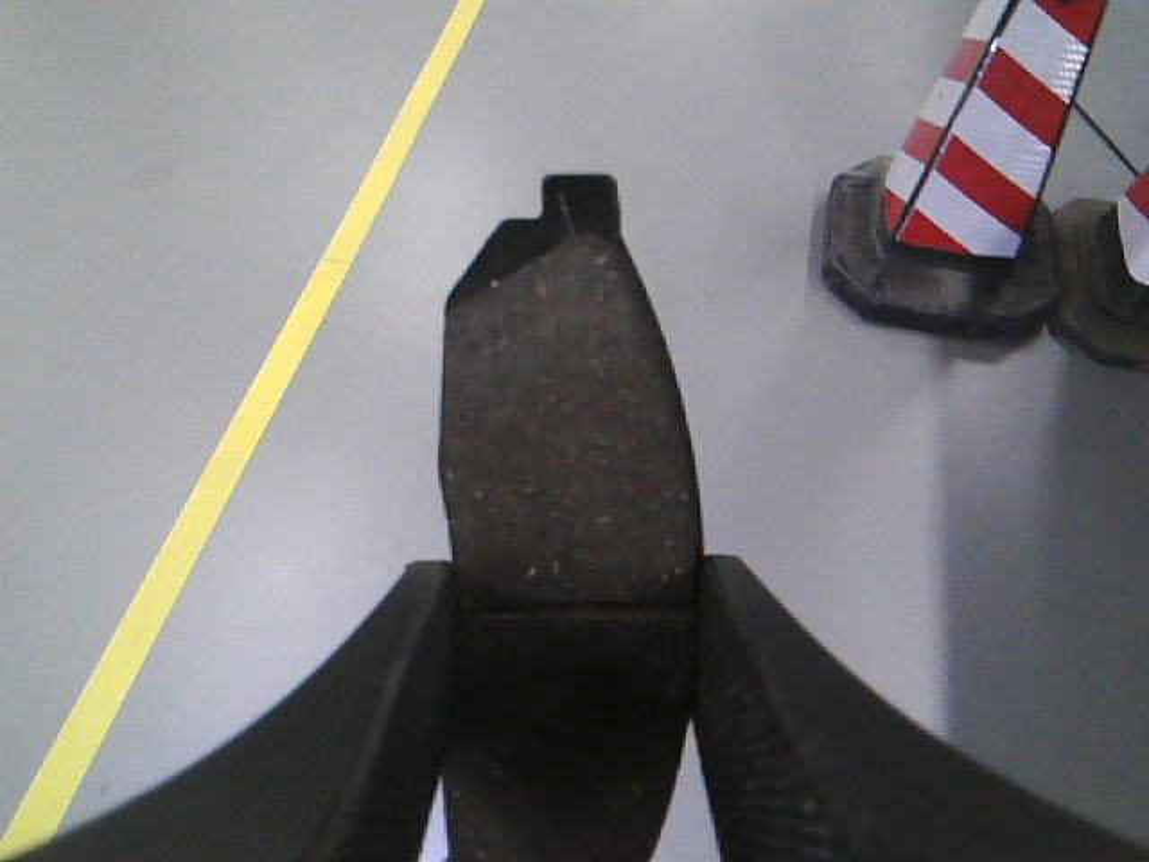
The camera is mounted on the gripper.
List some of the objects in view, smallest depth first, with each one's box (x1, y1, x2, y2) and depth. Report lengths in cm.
- black rubber base: [440, 176, 702, 609], 11.8 cm
- black rubber base: [443, 609, 695, 862], 12.1 cm
- red white striped post: [826, 0, 1106, 338], 138.3 cm
- black rubber base: [822, 156, 1059, 339], 143.3 cm
- black rubber base: [1050, 199, 1149, 372], 143.3 cm
- red white striped post: [1117, 171, 1149, 289], 144.5 cm

